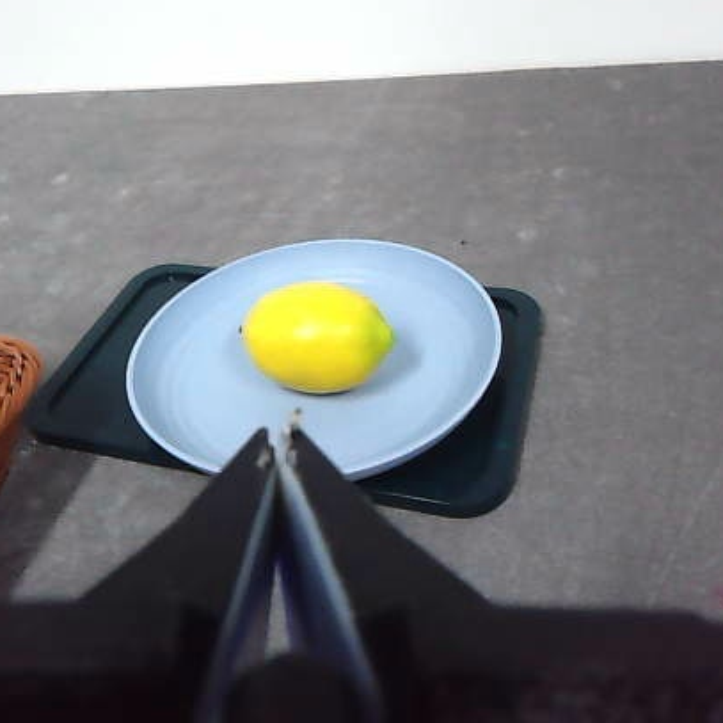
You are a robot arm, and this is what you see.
To pick up the lemon, how wide is it across? Tell me briefly. Around 76 mm, I'd say.
In the actual world, the plate near (443, 317) is how far from the lemon near (317, 336)? Tell me briefly. Roughly 92 mm.
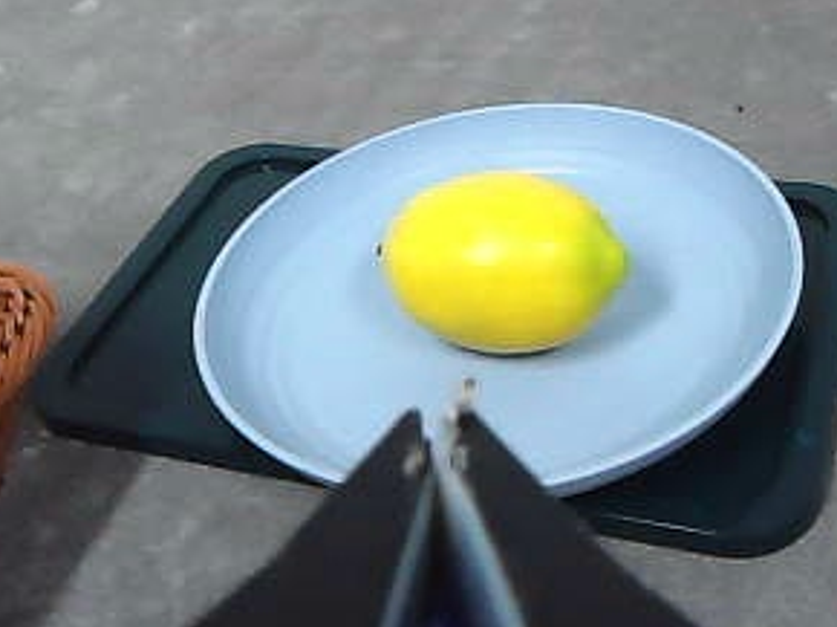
In the actual world, the plate near (708, 238) is how far from the lemon near (503, 264)? Tell me briefly. Roughly 91 mm.
